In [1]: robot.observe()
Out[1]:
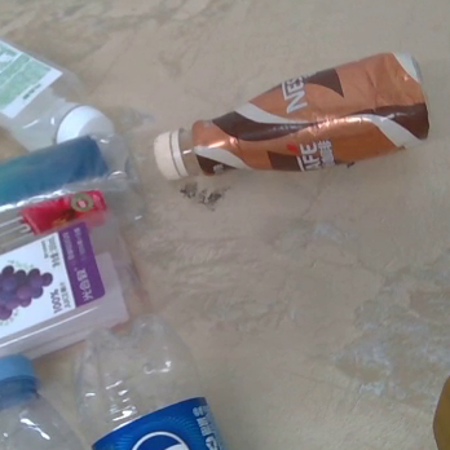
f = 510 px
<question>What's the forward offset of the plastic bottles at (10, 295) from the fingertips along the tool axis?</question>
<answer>roughly 16.3 centimetres</answer>
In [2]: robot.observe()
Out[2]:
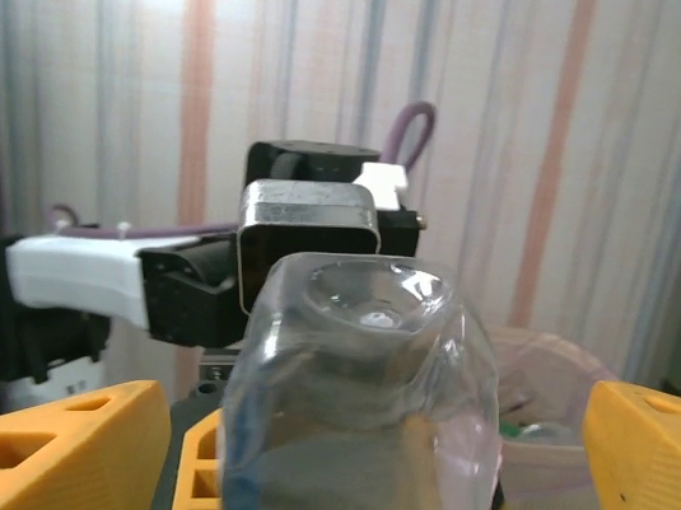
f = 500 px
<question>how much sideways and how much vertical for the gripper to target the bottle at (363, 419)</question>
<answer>left by 0.2 centimetres, down by 0.1 centimetres</answer>
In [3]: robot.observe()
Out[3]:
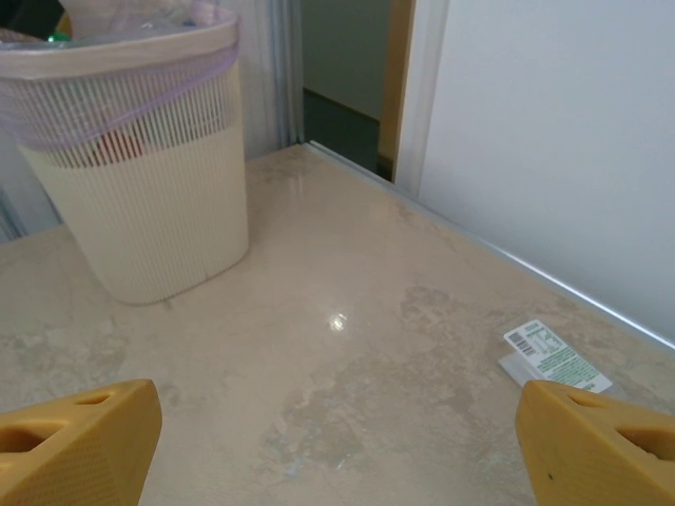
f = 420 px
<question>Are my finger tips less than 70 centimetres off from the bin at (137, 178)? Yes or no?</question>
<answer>yes</answer>
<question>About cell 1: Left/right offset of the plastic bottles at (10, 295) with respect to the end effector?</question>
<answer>left by 9.4 centimetres</answer>
